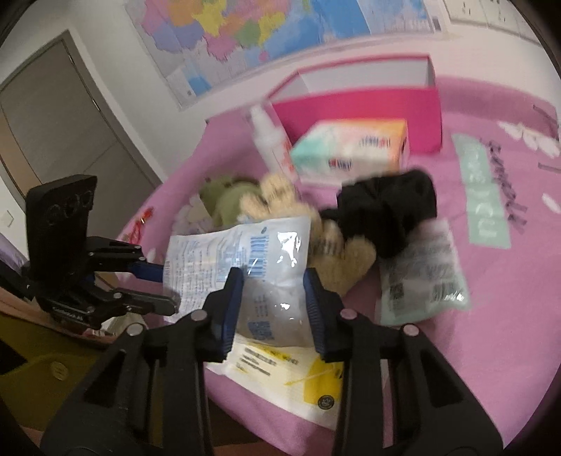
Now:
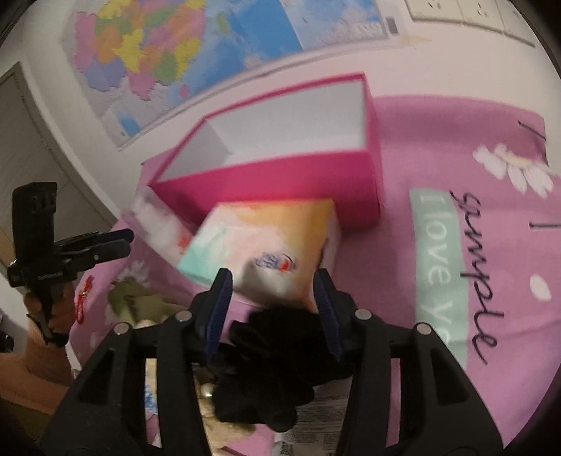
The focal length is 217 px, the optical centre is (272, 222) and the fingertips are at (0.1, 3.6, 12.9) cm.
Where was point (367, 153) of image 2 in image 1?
[434, 91]
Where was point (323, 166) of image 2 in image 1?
[400, 99]
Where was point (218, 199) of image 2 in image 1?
[319, 118]
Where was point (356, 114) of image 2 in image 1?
[422, 77]
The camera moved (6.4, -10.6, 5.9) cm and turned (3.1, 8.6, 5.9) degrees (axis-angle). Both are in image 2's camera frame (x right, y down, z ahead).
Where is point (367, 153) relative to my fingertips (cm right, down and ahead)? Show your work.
In image 1: (434, 91)
Lens distortion: too large to triangulate
Depth by eye ~ 12.4 cm
Right of the camera ~ 6.0 cm
Down from the camera ~ -4.4 cm
Offset = (right, down, depth) - fingertips = (6.0, -4.4, 12.4) - (0.1, 3.6, 12.9) = (5.9, -8.0, -0.5) cm
If I closed now, would that point be between the fingertips? no
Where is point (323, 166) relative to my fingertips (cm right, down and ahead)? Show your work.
In image 1: (400, 99)
Lens distortion: too large to triangulate
Depth by eye ~ 14.7 cm
Right of the camera = (x - centre x) * depth / focal length = (323 - 272) * 14.7 / 217 = 3.5 cm
Down from the camera = (y - centre y) * depth / focal length = (166 - 222) * 14.7 / 217 = -3.8 cm
Offset = (right, down, depth) - fingertips = (3.5, -3.8, 14.7) - (0.1, 3.6, 12.9) = (3.4, -7.4, 1.8) cm
If I closed now, would that point be between the fingertips? no
